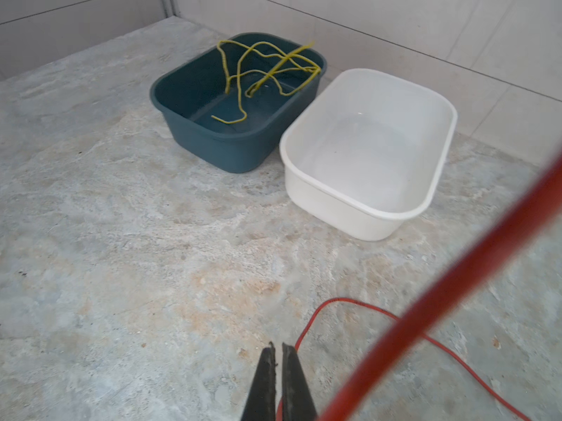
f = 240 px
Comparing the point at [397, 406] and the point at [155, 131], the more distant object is the point at [155, 131].
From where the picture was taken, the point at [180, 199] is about 29 centimetres away.
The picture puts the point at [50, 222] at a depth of 26 centimetres.
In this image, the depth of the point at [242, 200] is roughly 30 centimetres.
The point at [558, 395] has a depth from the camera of 20 centimetres.
